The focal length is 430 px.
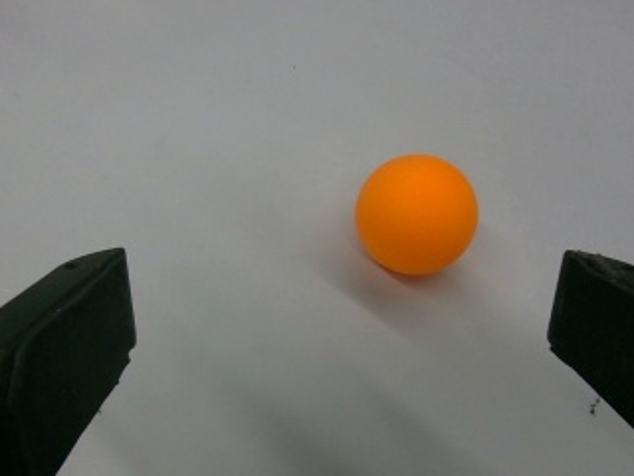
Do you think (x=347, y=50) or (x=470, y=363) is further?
(x=347, y=50)

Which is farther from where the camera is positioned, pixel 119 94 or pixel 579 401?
pixel 119 94

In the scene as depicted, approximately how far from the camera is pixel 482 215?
0.575 ft

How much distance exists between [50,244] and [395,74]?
0.574 ft

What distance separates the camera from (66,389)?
0.202 ft

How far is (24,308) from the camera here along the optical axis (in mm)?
62

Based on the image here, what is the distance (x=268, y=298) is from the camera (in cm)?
15.2

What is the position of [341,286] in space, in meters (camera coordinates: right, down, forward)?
(0.009, 0.017, 0.156)

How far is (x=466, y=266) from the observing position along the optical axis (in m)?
0.162

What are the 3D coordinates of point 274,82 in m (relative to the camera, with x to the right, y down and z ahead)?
(-0.021, -0.077, 0.212)

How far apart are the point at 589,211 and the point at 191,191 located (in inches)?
6.44

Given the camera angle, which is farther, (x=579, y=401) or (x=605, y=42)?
(x=605, y=42)

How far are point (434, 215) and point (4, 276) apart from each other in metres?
0.150

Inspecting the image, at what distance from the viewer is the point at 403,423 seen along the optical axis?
13.2 cm

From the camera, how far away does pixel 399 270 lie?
14.6cm

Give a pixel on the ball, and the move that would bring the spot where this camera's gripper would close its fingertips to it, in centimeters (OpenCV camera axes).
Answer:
(417, 213), offset (2.4, -1.4, 1.7)

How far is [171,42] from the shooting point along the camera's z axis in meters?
0.225

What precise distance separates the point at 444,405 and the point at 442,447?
12 mm
